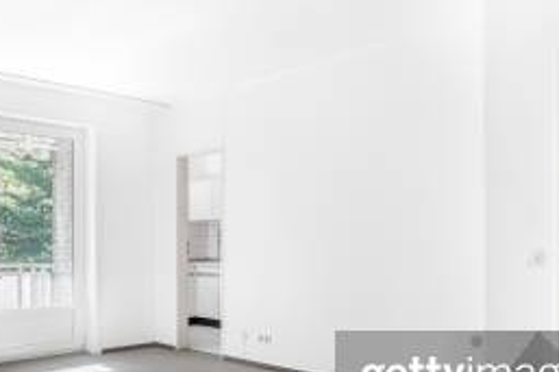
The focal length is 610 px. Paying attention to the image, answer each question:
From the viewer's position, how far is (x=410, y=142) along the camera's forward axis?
4874mm

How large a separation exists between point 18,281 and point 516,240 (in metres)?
4.65

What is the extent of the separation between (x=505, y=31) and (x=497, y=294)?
5.05ft

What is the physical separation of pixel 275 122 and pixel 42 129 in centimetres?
244

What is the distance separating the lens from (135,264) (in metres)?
6.85

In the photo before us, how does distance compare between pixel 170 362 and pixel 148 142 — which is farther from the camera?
pixel 148 142

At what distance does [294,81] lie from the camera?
5.75 metres

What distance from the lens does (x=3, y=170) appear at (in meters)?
5.90

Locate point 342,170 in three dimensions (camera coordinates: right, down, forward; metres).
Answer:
(0.51, -0.11, 5.30)

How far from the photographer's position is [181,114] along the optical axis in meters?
6.94

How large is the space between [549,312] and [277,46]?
2910 millimetres

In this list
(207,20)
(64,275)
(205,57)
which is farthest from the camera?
(64,275)

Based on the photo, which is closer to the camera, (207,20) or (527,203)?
(527,203)

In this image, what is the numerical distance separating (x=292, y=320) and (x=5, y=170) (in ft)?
10.6

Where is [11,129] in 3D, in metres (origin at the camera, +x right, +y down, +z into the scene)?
(-2.71, -0.56, 5.96)

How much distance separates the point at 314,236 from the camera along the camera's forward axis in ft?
18.0

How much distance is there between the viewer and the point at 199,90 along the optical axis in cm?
649

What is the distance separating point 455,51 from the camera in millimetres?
4648

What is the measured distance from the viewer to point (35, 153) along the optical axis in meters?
6.23

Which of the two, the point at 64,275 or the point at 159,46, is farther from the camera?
the point at 64,275

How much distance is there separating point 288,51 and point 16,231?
3.23m

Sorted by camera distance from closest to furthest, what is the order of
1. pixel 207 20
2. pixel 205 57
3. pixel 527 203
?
pixel 527 203, pixel 207 20, pixel 205 57

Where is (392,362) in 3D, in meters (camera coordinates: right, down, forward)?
(0.89, 1.43, 4.88)
